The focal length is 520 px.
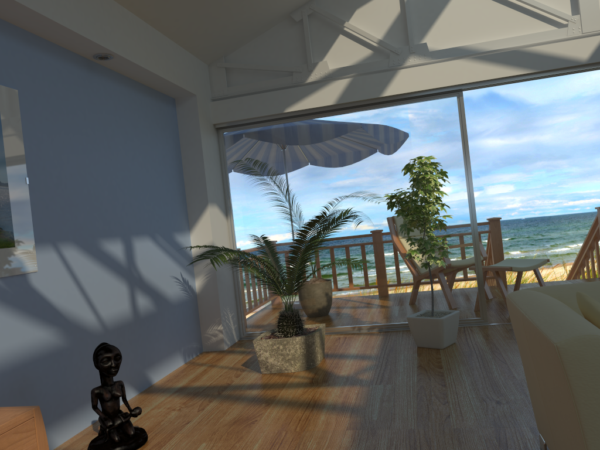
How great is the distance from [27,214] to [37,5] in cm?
105

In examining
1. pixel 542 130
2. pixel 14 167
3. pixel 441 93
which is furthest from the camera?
pixel 542 130

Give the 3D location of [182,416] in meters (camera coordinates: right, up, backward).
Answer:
(-0.66, -1.08, -2.92)

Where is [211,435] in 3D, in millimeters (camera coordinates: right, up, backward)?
(-444, -1057, -2614)

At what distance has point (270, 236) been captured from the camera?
4.77 metres

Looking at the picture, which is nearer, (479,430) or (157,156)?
(479,430)

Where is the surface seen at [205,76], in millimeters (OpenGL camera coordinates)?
(-854, 1341, -4691)

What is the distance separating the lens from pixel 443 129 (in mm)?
4408

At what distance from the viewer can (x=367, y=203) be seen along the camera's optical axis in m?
4.57

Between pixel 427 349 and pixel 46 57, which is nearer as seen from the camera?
pixel 46 57

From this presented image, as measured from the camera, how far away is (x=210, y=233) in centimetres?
445

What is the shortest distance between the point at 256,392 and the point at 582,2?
151 inches

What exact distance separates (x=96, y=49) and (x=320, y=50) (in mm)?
2072

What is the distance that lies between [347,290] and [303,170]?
115cm

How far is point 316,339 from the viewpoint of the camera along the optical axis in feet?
11.9

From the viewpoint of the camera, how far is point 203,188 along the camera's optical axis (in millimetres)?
4456

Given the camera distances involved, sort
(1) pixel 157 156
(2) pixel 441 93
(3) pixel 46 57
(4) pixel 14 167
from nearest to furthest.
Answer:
(4) pixel 14 167
(3) pixel 46 57
(1) pixel 157 156
(2) pixel 441 93

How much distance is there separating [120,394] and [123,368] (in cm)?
74

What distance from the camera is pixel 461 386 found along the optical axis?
9.58 ft

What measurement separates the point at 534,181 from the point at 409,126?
6918 millimetres

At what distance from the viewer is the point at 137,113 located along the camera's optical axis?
3.84 metres

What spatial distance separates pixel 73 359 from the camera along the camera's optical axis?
2873 mm

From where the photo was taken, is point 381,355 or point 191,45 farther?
point 191,45
